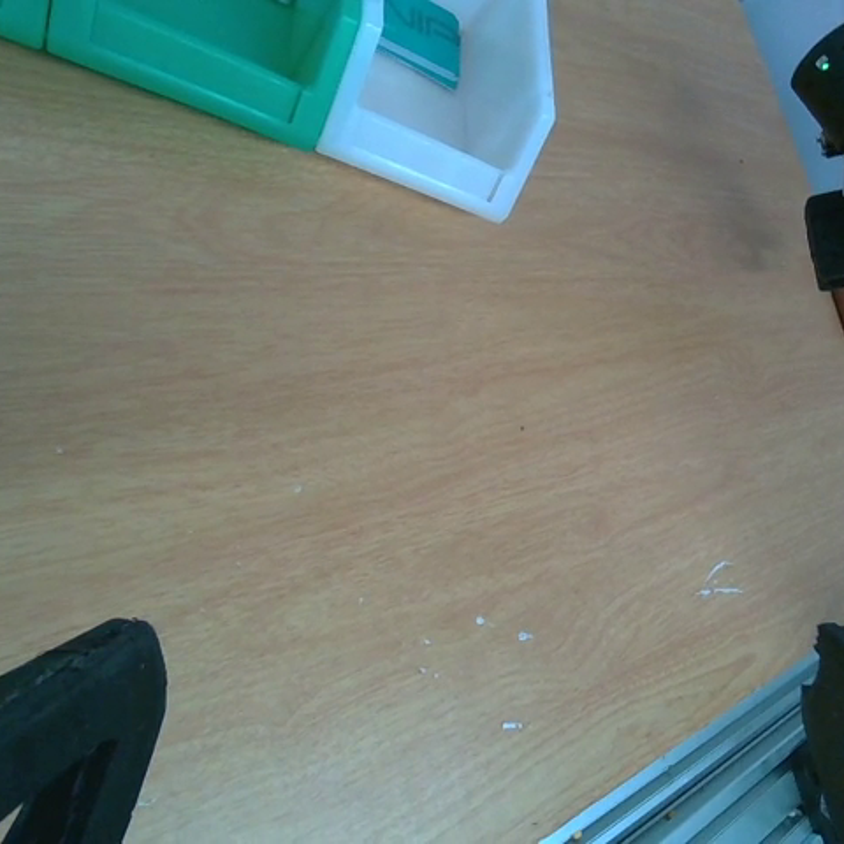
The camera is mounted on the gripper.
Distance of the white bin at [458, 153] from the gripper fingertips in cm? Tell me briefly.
About 34.7 cm straight-line.
